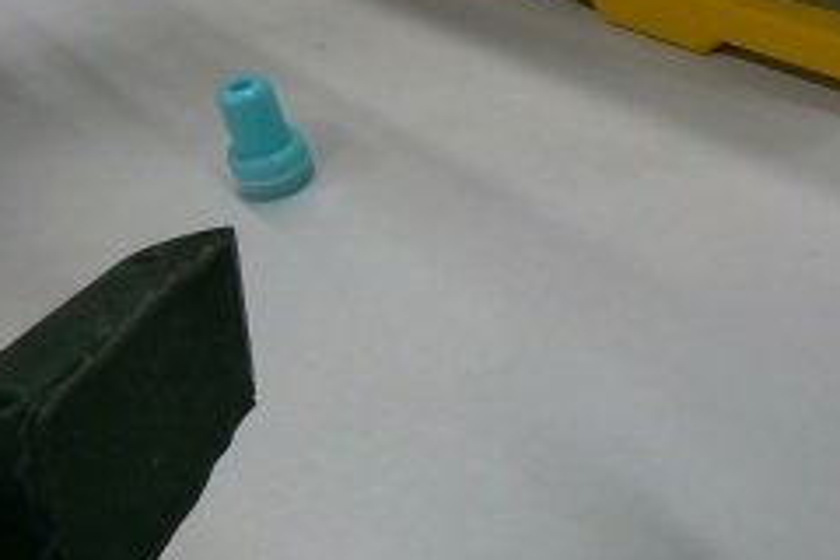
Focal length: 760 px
Input: Any idea how wide the blue plug @ (271,162) is?
Output: About 2.0 cm
Input: Sanity check: how long is the blue plug @ (271,162) really?
Output: About 3.9 cm
